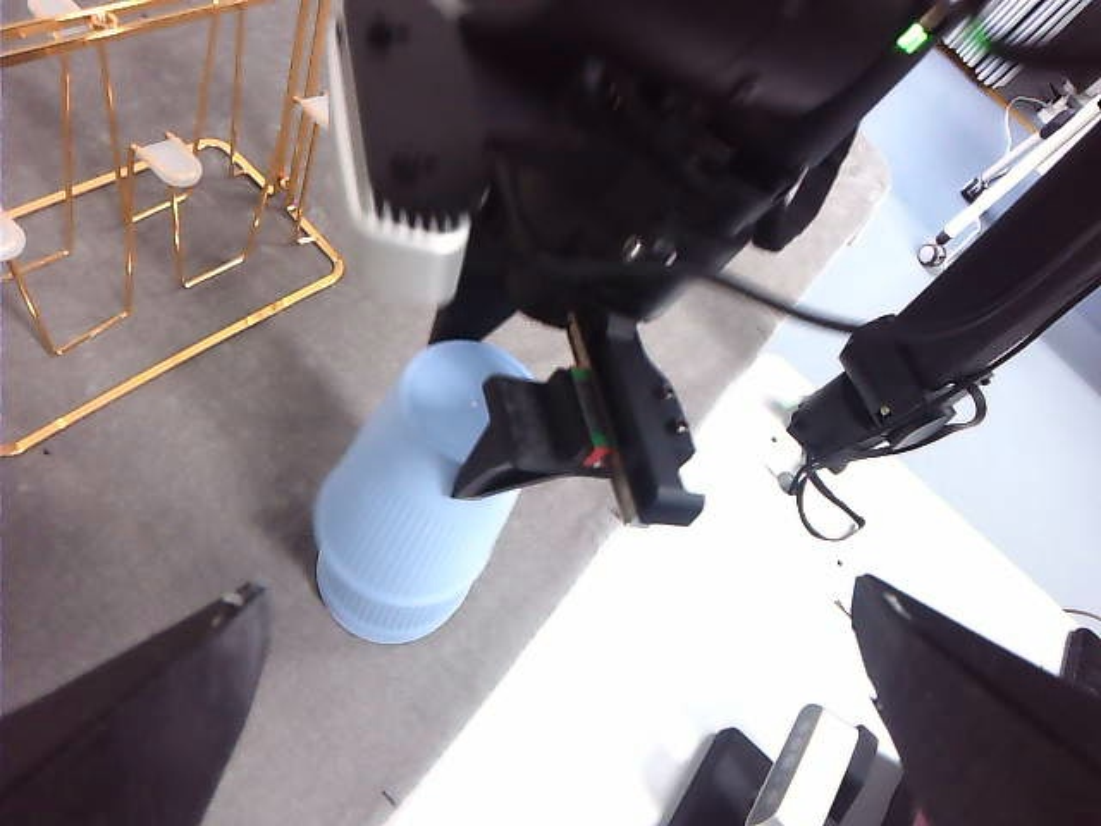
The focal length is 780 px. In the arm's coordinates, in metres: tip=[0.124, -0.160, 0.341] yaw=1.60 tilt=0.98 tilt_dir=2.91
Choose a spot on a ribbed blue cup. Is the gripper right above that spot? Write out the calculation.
Ribbed blue cup: at (403, 546)
Going straight down, the gripper lands at: (329, 824)
Offset right in the picture ≈ 0.003 m
Offset up in the picture ≈ 0.095 m
Picture right, in the arm's axes = (cos(yaw), sin(yaw)) = (cos(1.60), sin(1.60)) = (-0.029, 1.000)
Picture up, in the arm's axes = (-sin(yaw), cos(yaw)) = (-1.000, -0.029)
Move = offset right · picture right + offset up · picture up = 0.003 · (-0.029, 1.000) + 0.095 · (-1.000, -0.029) = (-0.095, 0.000) m
Target = tip + move = (0.124, -0.160) + (-0.095, 0.000) = (0.029, -0.160) m
Distance to move = √((-0.095)² + 0.000²) = 0.095 m
Lined up (within 0.02 m)? 0.095 ≥ 0.02, so no
